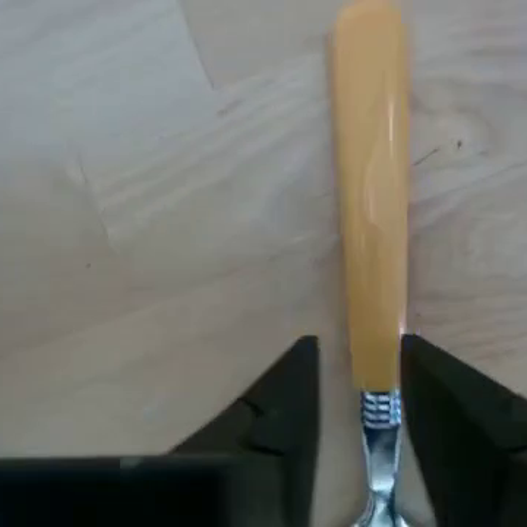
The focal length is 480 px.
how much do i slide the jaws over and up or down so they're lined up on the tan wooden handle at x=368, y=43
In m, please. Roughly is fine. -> 0.00 m right and 0.07 m up
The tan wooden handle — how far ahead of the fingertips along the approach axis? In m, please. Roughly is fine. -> 0.03 m
